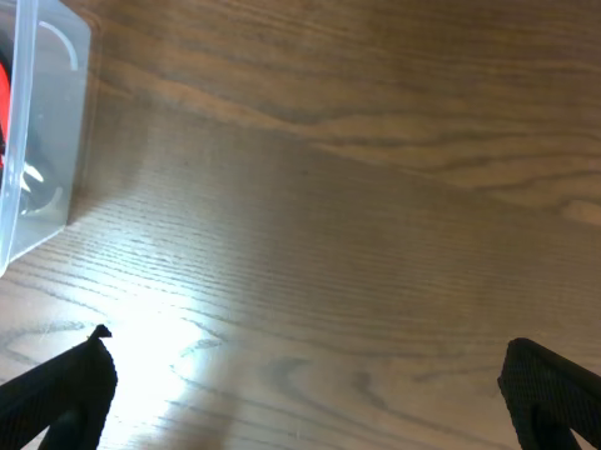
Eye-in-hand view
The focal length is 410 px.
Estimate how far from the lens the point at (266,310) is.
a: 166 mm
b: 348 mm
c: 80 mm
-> b
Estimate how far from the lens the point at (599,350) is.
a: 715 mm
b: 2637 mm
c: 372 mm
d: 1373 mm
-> c
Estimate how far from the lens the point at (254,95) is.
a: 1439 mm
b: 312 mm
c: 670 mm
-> b
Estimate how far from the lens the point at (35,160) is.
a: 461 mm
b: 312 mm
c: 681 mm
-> b
